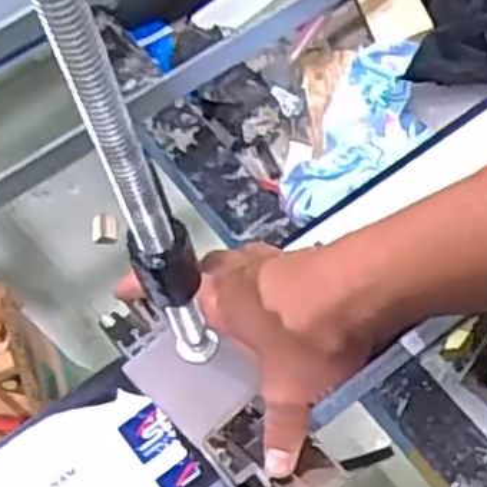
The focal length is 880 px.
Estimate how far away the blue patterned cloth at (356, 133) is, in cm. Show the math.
Edge pixels: (415, 41), (297, 225)
Physical size: about 18.2 cm
Size in pixels = sqrt((415 - 297)^2 + (225 - 41)^2) = 219 px
Depth = focal length * physical size / size in pixels = 880 * 18.2 / 219 = 73.1 cm
